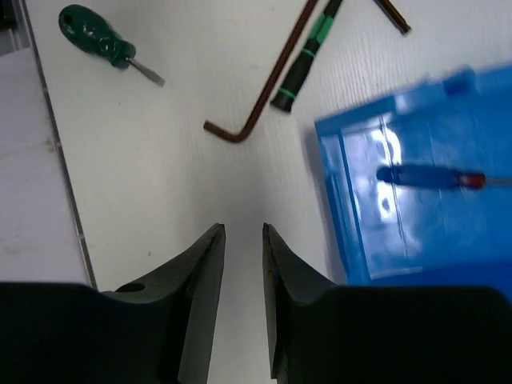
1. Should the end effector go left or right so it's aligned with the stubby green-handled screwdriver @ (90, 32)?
left
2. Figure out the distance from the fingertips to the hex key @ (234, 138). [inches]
5.6 in
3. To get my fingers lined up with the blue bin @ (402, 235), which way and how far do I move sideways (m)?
right 0.129 m
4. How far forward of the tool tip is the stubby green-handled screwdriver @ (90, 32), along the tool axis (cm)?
18.5 cm
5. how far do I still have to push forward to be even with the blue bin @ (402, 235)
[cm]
5.9 cm
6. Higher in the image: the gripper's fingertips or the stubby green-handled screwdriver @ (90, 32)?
the stubby green-handled screwdriver @ (90, 32)
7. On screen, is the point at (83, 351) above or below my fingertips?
below
